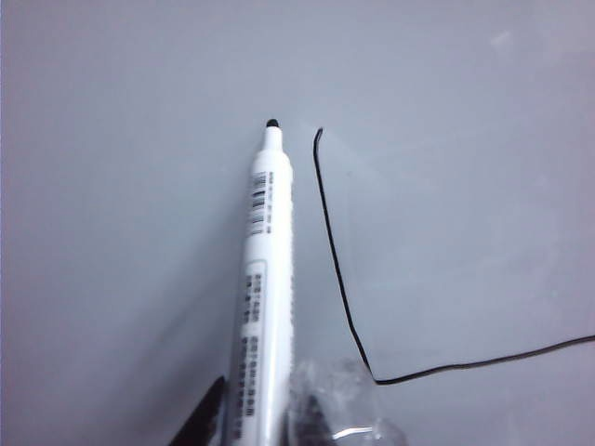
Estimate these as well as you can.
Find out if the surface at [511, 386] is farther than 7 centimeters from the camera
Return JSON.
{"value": true}
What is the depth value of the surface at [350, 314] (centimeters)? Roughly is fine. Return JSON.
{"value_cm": 18}
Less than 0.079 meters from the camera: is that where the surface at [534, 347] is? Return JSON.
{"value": false}
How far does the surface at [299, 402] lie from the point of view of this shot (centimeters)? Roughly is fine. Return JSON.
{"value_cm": 9}
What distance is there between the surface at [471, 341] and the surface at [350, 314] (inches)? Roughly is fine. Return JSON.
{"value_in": 2}
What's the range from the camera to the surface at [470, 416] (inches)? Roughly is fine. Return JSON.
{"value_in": 7}
